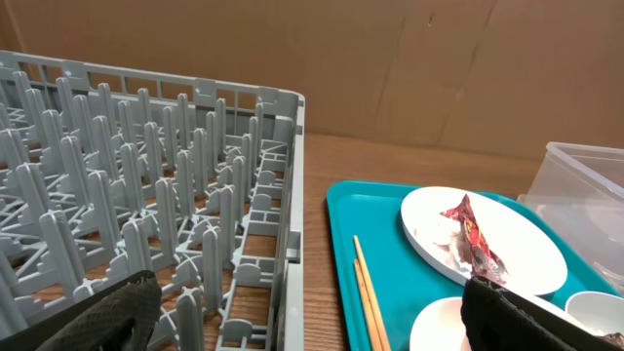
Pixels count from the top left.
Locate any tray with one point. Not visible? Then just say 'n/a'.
<348, 216>

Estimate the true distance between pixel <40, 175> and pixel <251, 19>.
Roughly 37.7 cm

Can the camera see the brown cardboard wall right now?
Yes

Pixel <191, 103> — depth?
Roughly 47.2 cm

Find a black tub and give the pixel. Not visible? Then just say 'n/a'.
n/a

